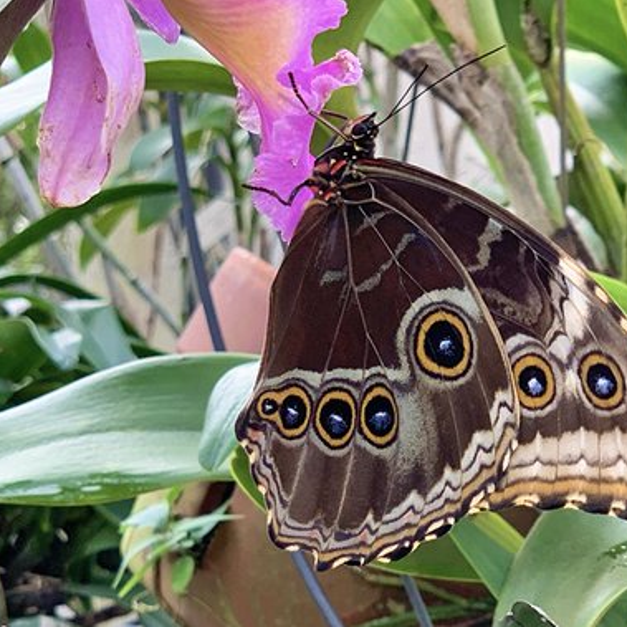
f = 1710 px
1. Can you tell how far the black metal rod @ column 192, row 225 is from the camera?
38.9 cm.
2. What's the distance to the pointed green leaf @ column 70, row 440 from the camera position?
38.9 cm.
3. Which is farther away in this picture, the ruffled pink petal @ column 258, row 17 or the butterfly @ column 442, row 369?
The butterfly.
